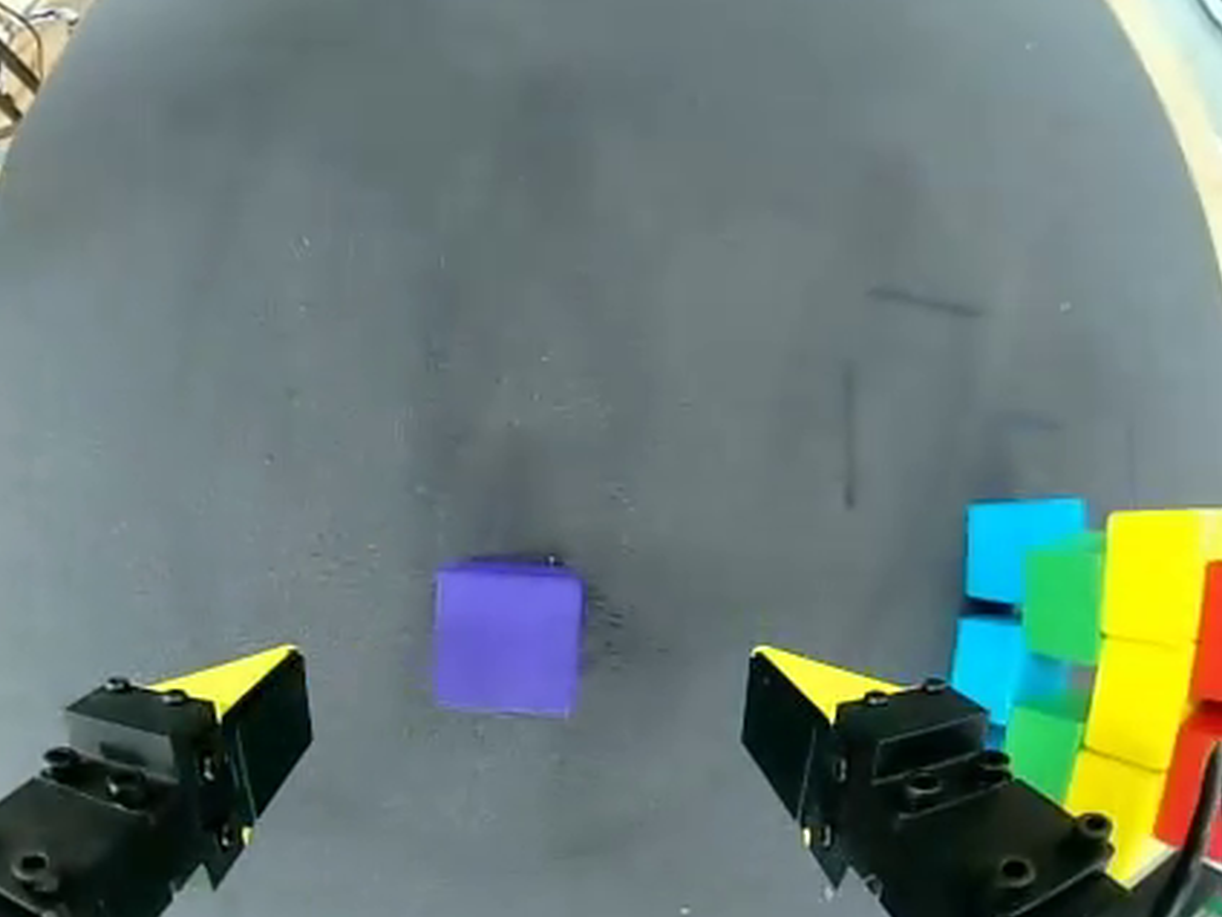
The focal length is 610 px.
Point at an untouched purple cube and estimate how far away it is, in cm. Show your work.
Location: (508, 641)
Endpoints: (433, 638), (580, 638)
Apparent size = 580 - 433 = 147 px
Actual size ≈ 3.0 cm
Distance from the camera = focal length · actual size / apparent size = 610 · 3.0 / 147 = 12.4 cm
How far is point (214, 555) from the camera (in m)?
0.149
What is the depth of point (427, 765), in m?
0.144
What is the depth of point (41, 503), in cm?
14.8
